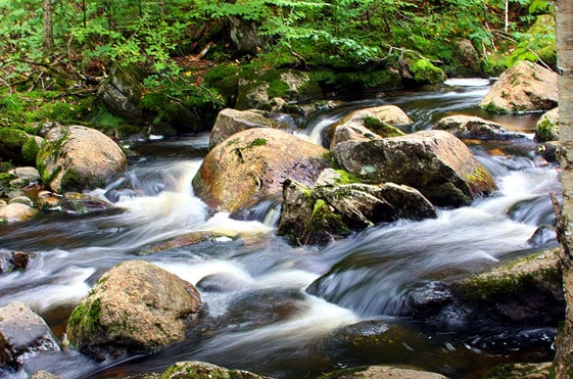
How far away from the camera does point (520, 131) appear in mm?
10432

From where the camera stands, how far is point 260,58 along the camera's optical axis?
14.6m

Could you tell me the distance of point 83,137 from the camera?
10.5 meters

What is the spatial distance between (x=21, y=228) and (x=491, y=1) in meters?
10.2

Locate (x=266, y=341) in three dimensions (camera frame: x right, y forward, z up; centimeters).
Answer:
(-18, 517, -135)

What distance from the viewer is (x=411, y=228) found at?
7154 mm

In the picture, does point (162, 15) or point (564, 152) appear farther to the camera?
point (162, 15)

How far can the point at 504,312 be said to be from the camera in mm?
4837

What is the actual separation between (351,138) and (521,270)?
14.6 ft

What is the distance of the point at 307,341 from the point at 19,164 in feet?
27.0

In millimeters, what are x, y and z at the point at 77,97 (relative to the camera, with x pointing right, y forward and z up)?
(-4803, 13467, 2108)

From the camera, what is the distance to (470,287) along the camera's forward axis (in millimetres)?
5041

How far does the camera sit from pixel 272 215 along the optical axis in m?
8.09

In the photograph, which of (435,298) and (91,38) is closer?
(435,298)

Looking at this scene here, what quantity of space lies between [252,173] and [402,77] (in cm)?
735

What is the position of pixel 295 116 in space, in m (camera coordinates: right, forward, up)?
(0.20, 12.51, 1.55)

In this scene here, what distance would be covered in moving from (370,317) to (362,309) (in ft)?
0.59

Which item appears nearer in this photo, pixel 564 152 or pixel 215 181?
pixel 564 152

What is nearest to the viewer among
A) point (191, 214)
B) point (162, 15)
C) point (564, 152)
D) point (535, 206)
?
point (564, 152)

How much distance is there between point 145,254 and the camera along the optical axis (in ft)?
24.7

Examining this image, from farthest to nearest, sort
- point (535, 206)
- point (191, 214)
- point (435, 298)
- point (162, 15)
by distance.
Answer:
1. point (162, 15)
2. point (191, 214)
3. point (535, 206)
4. point (435, 298)

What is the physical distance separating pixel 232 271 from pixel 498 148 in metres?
5.33

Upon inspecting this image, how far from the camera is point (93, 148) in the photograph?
34.4 feet
